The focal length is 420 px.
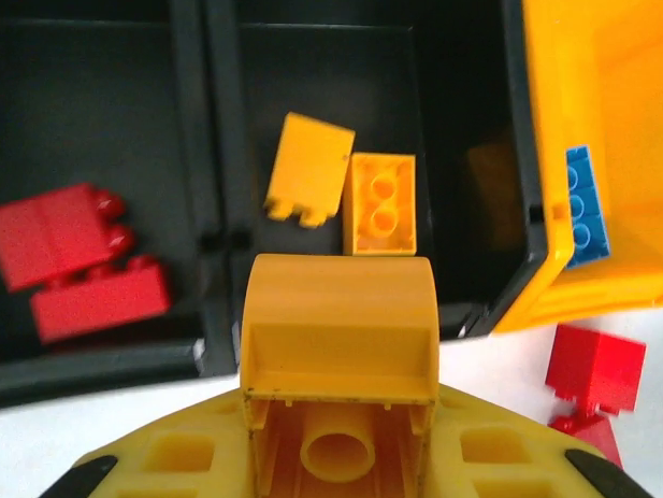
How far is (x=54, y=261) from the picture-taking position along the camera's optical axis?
0.165m

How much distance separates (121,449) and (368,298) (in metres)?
0.045

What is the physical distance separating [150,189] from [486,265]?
160 millimetres

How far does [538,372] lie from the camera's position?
0.817 feet

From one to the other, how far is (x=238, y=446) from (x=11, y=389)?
0.143 m

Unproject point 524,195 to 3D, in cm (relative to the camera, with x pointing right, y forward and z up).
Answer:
(7.4, 16.1, 2.1)

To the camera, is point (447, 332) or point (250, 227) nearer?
point (250, 227)

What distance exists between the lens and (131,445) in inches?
2.61

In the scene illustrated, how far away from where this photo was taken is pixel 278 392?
6.2 cm

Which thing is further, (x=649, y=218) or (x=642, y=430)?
(x=642, y=430)

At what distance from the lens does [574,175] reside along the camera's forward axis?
0.229 m

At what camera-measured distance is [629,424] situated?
0.262 metres

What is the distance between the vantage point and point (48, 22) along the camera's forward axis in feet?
0.637

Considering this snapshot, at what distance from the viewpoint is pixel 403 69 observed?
0.759ft

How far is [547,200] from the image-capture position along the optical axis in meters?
0.161

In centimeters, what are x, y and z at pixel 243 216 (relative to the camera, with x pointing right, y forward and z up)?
(-2.8, 13.7, 1.0)

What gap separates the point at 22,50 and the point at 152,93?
5.8 centimetres

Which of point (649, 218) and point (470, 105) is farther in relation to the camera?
point (649, 218)

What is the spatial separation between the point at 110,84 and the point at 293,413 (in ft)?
0.629

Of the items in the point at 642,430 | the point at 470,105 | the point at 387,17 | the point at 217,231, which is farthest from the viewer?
the point at 642,430

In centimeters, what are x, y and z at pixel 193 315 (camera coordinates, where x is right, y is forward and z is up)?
(-6.7, 20.4, -3.2)

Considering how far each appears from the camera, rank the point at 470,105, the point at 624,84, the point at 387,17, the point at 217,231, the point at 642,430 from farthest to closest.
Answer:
the point at 642,430 > the point at 624,84 > the point at 387,17 > the point at 470,105 > the point at 217,231

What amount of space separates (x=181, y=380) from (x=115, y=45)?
0.159m
